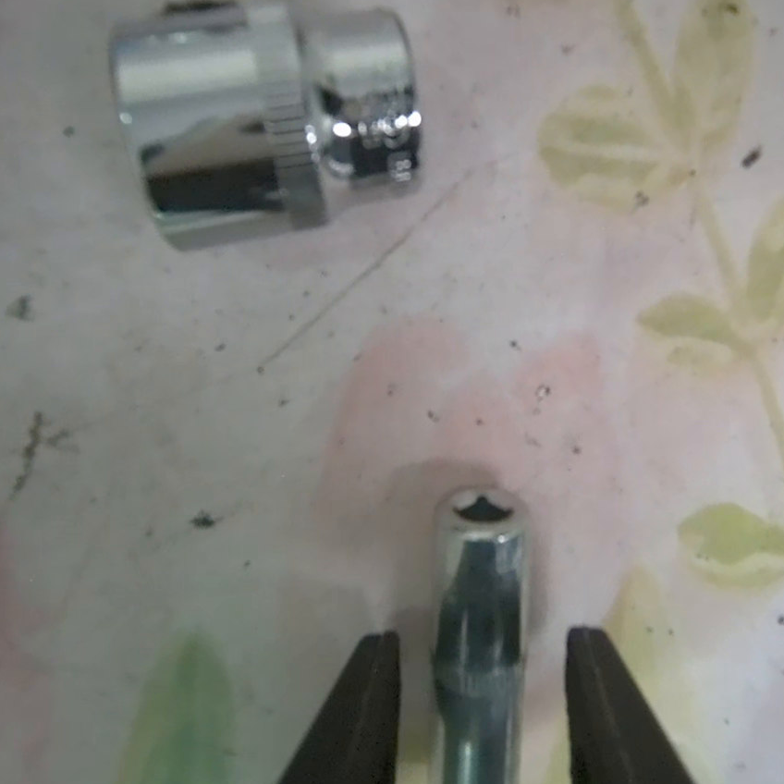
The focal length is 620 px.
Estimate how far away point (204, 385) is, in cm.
8.7
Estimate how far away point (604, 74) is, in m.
0.10
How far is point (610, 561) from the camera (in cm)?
10.9
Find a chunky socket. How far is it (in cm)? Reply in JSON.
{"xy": [269, 122], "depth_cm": 6.3}
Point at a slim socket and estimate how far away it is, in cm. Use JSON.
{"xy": [477, 679], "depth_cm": 9.2}
